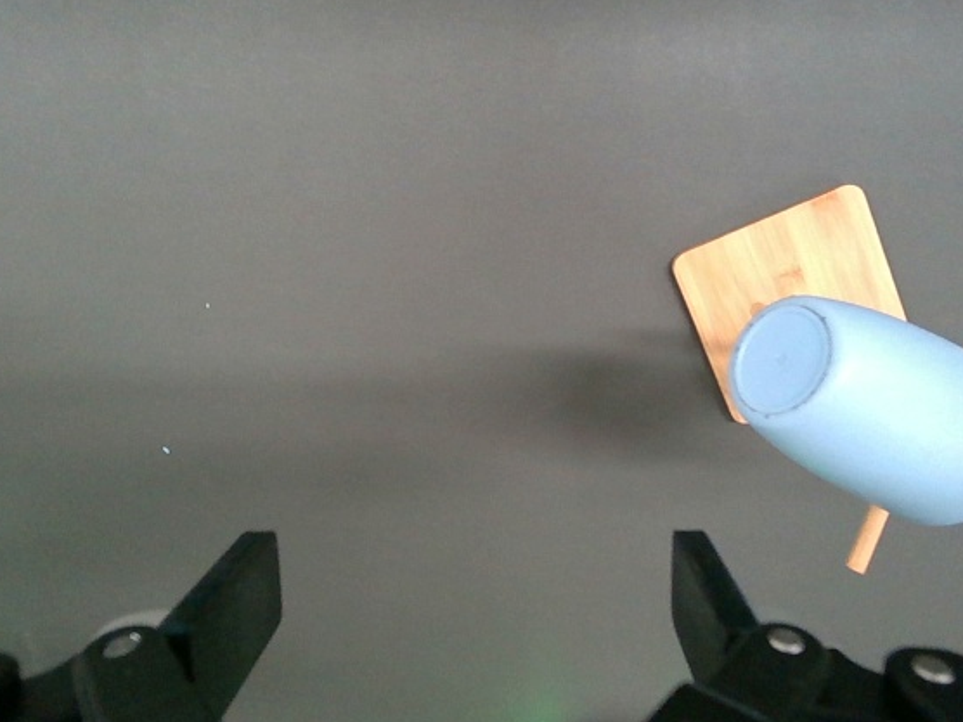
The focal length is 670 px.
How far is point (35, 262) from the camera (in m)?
0.599
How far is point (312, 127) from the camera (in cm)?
55.3
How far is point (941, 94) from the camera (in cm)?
50.6
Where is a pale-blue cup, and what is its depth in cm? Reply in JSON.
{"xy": [896, 414], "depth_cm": 23.2}
